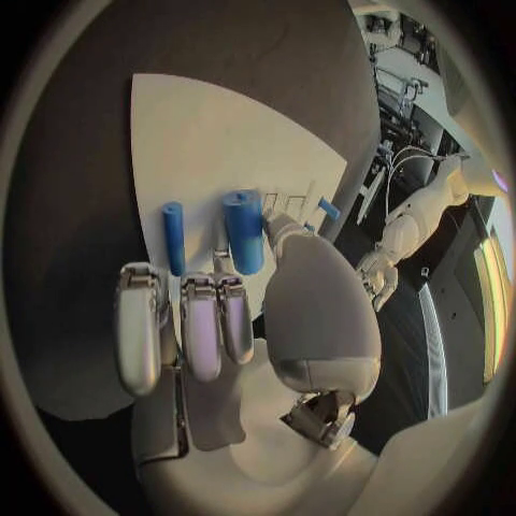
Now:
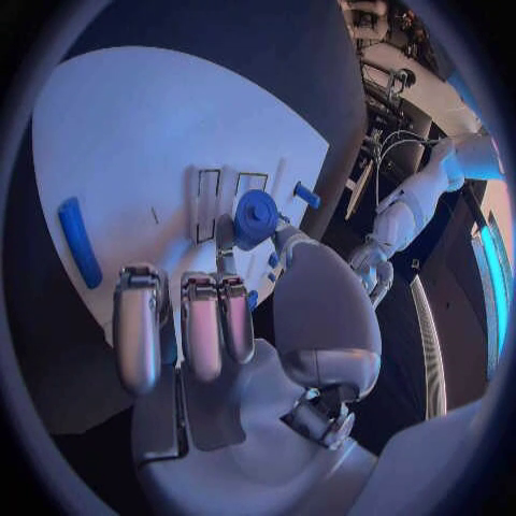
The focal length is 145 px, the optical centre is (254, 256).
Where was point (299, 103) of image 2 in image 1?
[327, 135]
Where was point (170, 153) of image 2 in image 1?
[243, 178]
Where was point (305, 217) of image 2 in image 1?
[324, 224]
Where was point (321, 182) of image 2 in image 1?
[339, 194]
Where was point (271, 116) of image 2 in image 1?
[308, 149]
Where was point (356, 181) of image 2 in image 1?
[368, 186]
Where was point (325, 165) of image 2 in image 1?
[342, 179]
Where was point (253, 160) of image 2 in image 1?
[293, 183]
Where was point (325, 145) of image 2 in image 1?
[343, 163]
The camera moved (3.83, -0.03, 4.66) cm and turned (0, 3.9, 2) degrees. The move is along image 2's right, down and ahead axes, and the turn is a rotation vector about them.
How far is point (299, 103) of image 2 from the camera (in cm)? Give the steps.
Match in image 1: (327, 135)
Lens distortion: too large to triangulate
Depth ≈ 13.9 cm
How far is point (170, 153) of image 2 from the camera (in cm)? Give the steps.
Match in image 1: (243, 178)
Lens distortion: too large to triangulate
Depth ≈ 8.3 cm
